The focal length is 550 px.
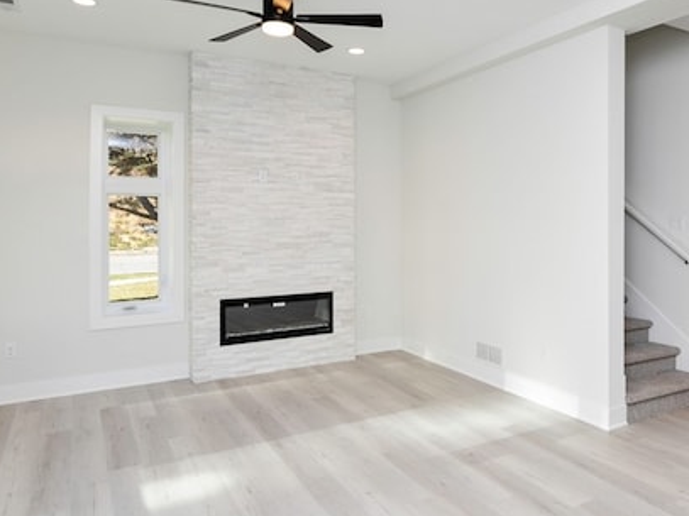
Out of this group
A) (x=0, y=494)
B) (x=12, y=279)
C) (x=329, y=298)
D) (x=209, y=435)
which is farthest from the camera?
(x=329, y=298)

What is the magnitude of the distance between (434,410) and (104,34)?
400 centimetres

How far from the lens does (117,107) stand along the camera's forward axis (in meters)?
4.95

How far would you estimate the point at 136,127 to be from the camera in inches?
205

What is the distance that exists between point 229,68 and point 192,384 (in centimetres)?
290

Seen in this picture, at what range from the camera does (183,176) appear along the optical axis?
16.9 ft

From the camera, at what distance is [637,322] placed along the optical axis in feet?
15.0

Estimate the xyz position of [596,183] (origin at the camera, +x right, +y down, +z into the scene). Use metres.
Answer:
(1.80, -0.53, 3.76)

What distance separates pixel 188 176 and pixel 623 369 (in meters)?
4.01

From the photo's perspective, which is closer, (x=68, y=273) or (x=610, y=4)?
(x=610, y=4)

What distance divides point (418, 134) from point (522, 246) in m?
1.99

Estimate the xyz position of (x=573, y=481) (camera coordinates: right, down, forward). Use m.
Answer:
(1.27, 1.24, 2.95)

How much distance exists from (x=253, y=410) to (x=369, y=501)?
169cm

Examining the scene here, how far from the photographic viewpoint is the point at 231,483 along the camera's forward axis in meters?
3.12

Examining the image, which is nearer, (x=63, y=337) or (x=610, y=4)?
(x=610, y=4)

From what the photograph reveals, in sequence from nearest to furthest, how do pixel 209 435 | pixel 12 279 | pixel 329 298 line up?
pixel 209 435 → pixel 12 279 → pixel 329 298

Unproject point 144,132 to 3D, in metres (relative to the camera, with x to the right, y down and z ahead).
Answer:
(-1.84, -1.17, 5.25)

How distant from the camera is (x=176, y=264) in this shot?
17.0 feet

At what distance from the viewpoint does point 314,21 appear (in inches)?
125

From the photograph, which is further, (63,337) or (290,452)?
(63,337)

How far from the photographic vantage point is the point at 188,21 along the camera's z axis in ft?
13.9

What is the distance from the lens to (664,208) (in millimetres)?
4468

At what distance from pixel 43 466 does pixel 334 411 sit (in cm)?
189
